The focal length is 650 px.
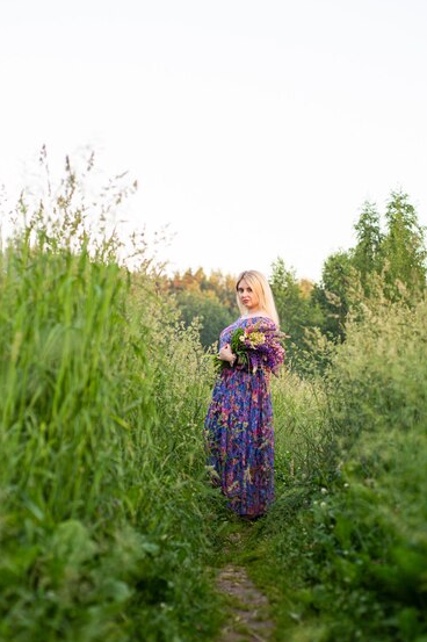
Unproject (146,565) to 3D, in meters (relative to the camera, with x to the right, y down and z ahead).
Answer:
(-0.29, 1.05, 2.78)

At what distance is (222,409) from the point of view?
5249 millimetres

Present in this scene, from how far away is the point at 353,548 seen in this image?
293cm

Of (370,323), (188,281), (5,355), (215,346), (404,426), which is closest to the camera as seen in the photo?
(5,355)

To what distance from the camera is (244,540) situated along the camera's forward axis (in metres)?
4.49

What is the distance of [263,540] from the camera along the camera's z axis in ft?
14.1

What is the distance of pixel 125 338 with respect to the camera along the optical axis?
126 inches

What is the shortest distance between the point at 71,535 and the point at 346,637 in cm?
106

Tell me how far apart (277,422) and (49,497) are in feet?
14.8

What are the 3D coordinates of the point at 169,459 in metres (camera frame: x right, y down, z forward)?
(-0.26, 0.83, 3.91)

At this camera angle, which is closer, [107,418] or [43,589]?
[43,589]

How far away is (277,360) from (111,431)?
2.82m

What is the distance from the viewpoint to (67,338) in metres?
2.53

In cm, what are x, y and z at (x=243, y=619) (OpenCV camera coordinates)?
(13, 136, 294)

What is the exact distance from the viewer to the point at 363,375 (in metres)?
3.65

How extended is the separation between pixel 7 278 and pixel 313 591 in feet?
6.29

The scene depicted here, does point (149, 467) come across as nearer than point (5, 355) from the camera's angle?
No

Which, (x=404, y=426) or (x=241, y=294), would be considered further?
(x=241, y=294)

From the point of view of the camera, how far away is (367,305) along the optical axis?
4389 mm

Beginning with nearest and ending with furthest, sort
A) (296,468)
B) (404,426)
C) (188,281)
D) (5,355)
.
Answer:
(5,355) < (404,426) < (296,468) < (188,281)

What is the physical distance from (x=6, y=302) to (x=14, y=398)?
455 mm

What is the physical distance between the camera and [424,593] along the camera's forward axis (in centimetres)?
226

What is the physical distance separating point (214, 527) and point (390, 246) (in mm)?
17547
